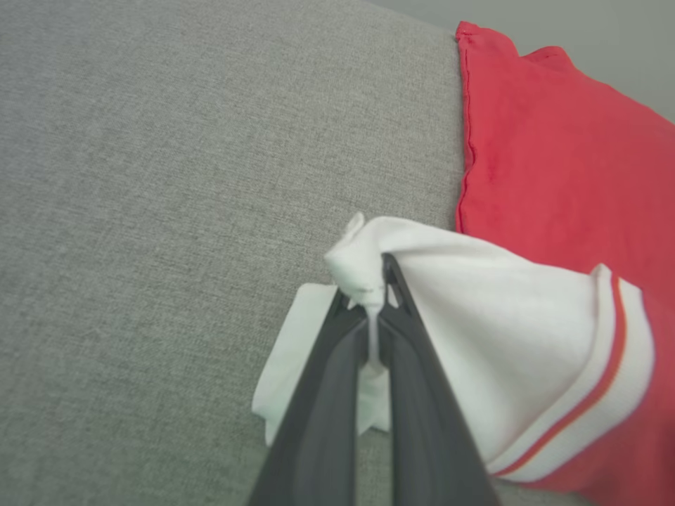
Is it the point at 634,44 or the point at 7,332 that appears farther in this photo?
the point at 634,44

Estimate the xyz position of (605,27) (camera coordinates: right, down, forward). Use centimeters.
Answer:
(38.7, -32.6, 44.5)

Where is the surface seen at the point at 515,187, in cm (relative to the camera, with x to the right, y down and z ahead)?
(9.5, -3.5, 17.6)

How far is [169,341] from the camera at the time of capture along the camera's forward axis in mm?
120

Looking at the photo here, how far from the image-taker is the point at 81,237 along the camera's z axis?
130mm

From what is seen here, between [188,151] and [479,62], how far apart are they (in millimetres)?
222

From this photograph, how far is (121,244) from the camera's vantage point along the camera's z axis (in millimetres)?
132

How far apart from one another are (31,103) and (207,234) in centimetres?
11.0

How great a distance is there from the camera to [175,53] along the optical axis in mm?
192

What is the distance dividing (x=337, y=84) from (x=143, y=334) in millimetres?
167

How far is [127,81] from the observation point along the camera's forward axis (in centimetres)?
17.4

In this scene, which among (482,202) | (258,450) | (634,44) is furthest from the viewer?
(634,44)

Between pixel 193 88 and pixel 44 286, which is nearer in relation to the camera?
pixel 44 286

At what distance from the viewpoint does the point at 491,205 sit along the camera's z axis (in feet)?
0.54

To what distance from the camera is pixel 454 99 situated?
219 millimetres

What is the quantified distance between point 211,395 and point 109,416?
30 millimetres

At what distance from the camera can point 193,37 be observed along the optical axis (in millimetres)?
203

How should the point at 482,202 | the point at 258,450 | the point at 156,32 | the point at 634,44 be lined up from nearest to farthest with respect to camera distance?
the point at 258,450 → the point at 482,202 → the point at 156,32 → the point at 634,44

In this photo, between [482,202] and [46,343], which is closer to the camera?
[46,343]

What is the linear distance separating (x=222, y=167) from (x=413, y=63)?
16.4 centimetres

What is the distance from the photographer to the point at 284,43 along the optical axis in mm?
216

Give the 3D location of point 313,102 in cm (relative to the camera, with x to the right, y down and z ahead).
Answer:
(-1.3, -8.5, 19.0)

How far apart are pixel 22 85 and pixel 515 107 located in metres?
0.28
